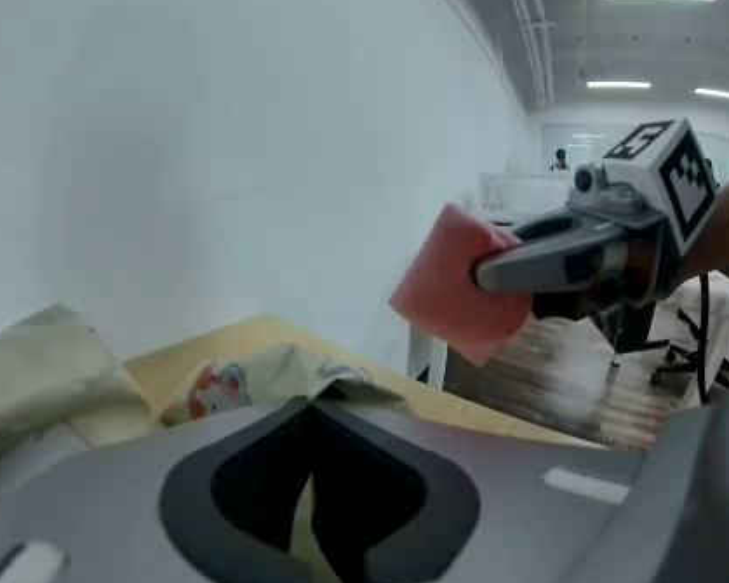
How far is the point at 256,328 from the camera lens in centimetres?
45.1

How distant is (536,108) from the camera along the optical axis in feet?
12.53

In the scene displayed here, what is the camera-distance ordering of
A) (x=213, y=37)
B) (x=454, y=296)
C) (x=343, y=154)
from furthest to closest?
(x=343, y=154), (x=213, y=37), (x=454, y=296)

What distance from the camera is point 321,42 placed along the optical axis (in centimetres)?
46.0

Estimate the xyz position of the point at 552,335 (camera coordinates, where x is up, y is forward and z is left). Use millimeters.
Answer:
(-310, 1668, -1287)

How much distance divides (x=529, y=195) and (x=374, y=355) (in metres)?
1.02

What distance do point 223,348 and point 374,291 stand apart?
0.52 m

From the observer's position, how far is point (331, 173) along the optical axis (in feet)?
1.88

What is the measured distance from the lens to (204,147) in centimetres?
33.6

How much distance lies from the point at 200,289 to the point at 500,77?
10.224ft

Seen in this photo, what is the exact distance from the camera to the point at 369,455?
7.8cm

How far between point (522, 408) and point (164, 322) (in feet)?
4.84

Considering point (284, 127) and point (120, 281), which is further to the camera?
point (284, 127)

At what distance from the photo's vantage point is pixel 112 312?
279 mm

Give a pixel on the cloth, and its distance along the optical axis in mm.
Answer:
(458, 286), 192 mm

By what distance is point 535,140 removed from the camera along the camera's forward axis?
4074mm

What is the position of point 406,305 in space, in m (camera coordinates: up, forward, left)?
(-0.011, 0.215, -0.034)

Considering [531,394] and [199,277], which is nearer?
[199,277]
